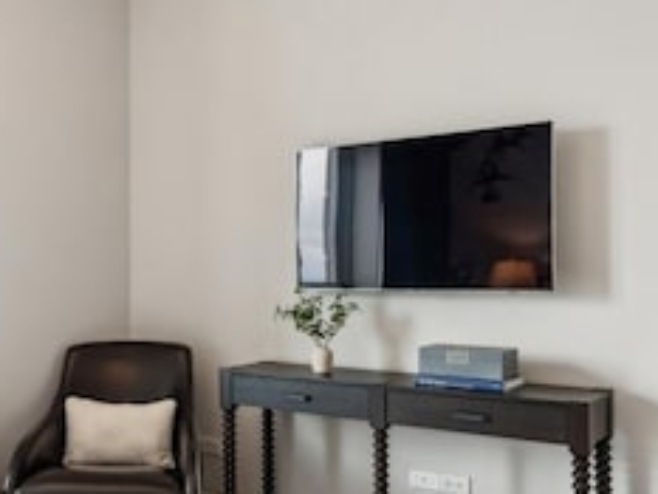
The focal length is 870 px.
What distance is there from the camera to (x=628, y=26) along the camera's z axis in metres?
3.32

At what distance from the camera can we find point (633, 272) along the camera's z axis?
130 inches

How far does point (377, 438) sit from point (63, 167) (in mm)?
1867

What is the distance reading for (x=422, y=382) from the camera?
327 cm

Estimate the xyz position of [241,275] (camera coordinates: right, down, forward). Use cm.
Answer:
(-42, 13, 405)

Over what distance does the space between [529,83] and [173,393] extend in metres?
1.88

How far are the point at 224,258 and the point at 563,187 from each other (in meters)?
1.50

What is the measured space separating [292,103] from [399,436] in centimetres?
150

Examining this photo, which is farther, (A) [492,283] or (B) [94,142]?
(B) [94,142]

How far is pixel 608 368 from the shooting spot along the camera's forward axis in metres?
3.35

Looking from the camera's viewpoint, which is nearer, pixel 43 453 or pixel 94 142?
pixel 43 453

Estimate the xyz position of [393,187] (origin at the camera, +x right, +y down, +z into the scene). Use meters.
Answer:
(0.22, -0.23, 3.56)

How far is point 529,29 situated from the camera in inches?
137

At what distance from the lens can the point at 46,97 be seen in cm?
385

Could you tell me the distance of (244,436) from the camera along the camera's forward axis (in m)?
4.03

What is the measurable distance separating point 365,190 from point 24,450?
1.73 meters

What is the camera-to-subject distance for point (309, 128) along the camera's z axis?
3901mm

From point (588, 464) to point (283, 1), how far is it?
2253 millimetres

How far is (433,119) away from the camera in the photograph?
3.64 m

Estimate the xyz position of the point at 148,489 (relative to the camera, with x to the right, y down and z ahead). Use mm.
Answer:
(-673, 899, 3151)
